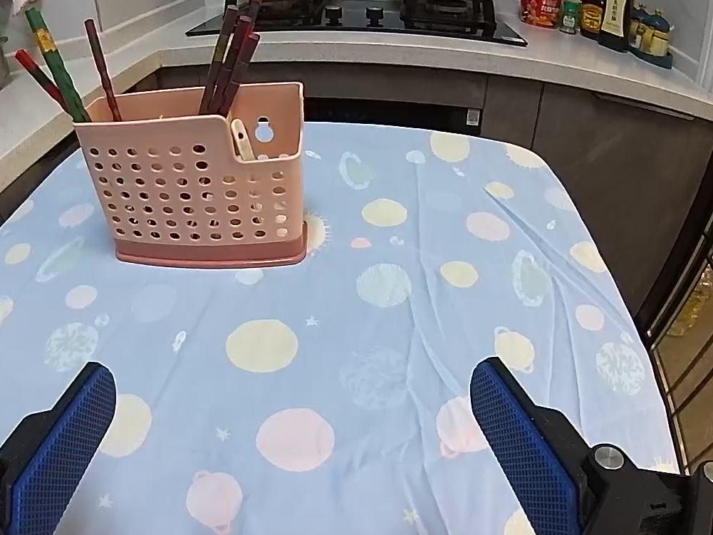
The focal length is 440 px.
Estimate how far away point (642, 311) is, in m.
1.037
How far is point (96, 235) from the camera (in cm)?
43.3
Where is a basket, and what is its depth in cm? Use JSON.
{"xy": [178, 197], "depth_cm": 34.8}
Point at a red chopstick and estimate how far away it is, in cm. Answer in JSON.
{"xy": [91, 30], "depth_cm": 33.2}
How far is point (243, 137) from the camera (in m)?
0.370
